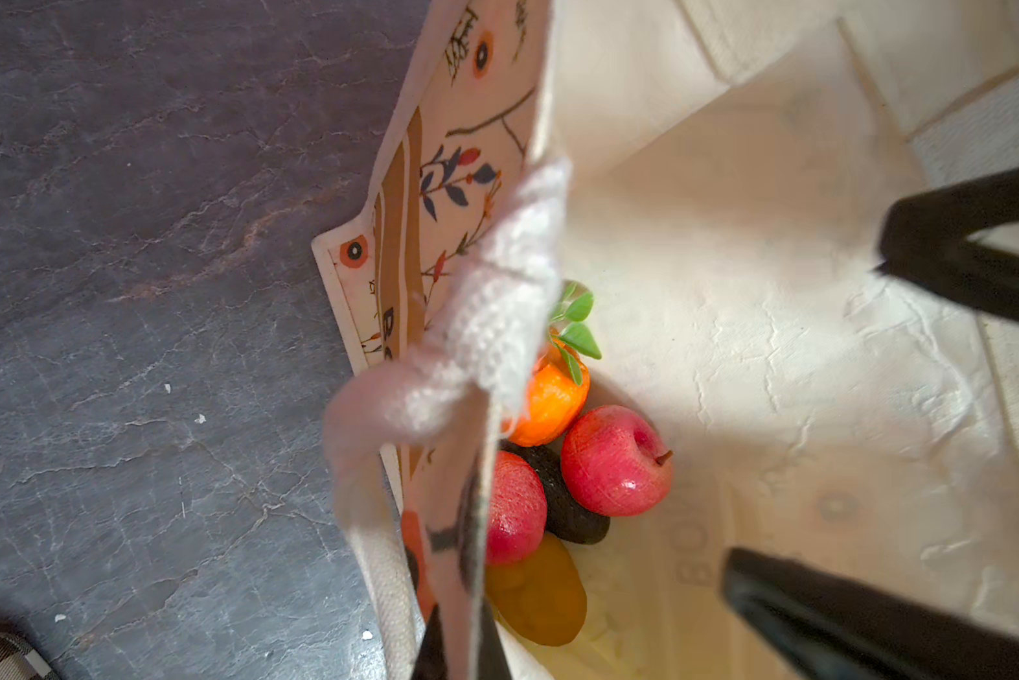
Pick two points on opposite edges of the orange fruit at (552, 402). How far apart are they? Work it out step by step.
Physical size ≈ 5.0 cm
Edge pixels: (532, 446), (568, 367)
Apparent size = √((568 - 532)² + (446 - 367)²) = 87 px
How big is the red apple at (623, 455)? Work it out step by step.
Physical size ≈ 6.0 cm
Edge pixels: (578, 501), (652, 427)
Apparent size = √((652 - 578)² + (501 - 427)²) = 105 px
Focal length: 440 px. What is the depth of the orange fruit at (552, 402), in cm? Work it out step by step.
Distance = focal length · physical size / apparent size = 440 · 5.0 / 87 = 25.3 cm
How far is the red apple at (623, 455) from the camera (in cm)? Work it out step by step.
Distance = focal length · physical size / apparent size = 440 · 6.0 / 105 = 25.1 cm
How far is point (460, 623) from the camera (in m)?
0.066
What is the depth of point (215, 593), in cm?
29.0
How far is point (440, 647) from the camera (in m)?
0.075
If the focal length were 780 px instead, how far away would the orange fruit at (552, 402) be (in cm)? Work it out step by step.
Distance = focal length · physical size / apparent size = 780 · 5.0 / 87 = 44.8 cm
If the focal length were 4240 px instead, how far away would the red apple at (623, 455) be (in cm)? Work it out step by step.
Distance = focal length · physical size / apparent size = 4240 · 6.0 / 105 = 242.3 cm
